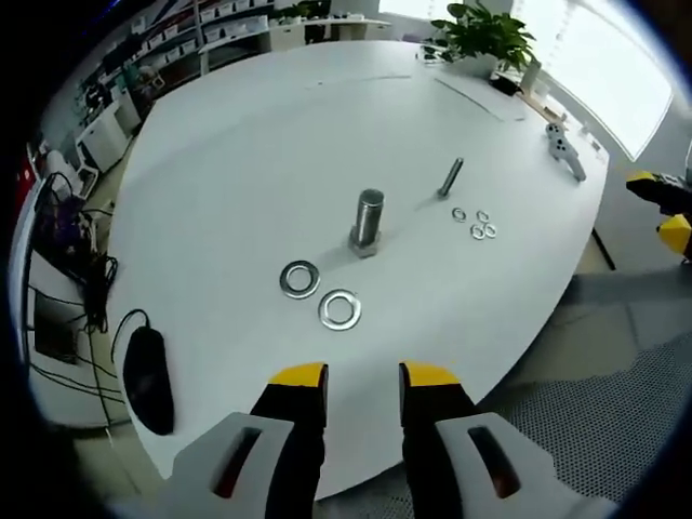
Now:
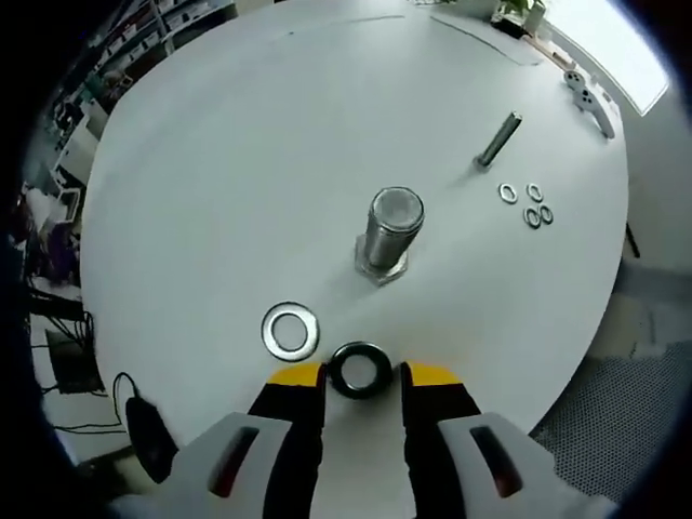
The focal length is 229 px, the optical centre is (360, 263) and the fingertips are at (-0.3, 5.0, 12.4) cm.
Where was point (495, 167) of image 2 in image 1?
[453, 196]
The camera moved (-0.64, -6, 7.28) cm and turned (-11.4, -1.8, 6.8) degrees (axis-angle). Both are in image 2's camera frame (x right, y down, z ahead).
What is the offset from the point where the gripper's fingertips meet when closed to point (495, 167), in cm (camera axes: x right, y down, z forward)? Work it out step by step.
Same point in image 1: (453, 196)
Lens distortion: too large to triangulate
Depth ≈ 15.6 cm
Right of the camera ≈ 11.4 cm
Down from the camera ≈ -8.1 cm
From the fingertips = (right, down, depth) − fingertips = (11.4, -8.1, 15.6) − (-0.3, 5.0, 12.4) = (11.7, -13.1, 3.2) cm
Between the fingers? no
